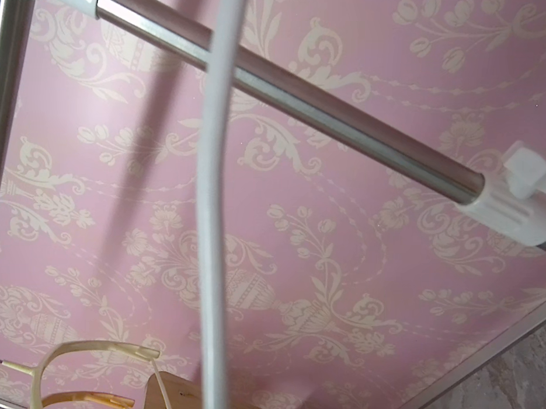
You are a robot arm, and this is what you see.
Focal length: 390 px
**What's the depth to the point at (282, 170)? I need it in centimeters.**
Around 53.4 centimeters.

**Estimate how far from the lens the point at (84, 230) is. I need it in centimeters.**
It's roughly 56.5 centimeters from the lens.

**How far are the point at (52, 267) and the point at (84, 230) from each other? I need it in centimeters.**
Roughly 10.8 centimeters in a straight line.

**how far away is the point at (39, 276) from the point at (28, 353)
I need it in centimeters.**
roughly 22.7 centimeters

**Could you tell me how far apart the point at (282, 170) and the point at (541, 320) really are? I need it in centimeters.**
Roughly 44.1 centimeters.

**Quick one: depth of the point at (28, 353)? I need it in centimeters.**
Depth: 71.8 centimeters.

